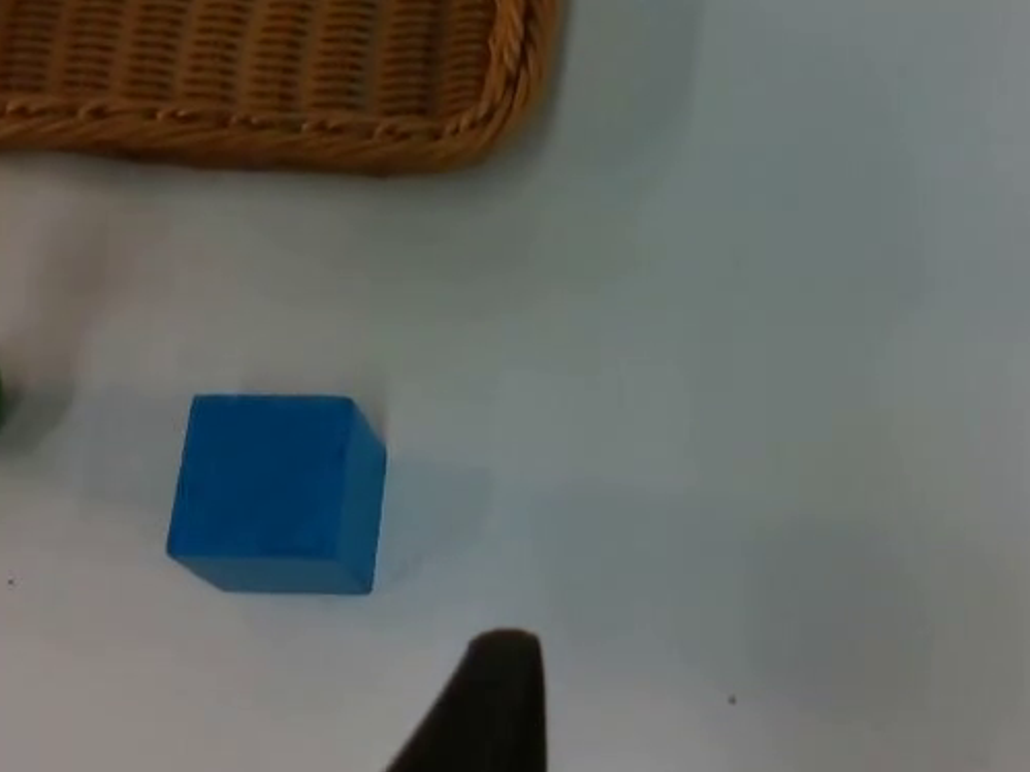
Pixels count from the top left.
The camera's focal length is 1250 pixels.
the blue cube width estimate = 6.5 centimeters
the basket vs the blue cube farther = the basket
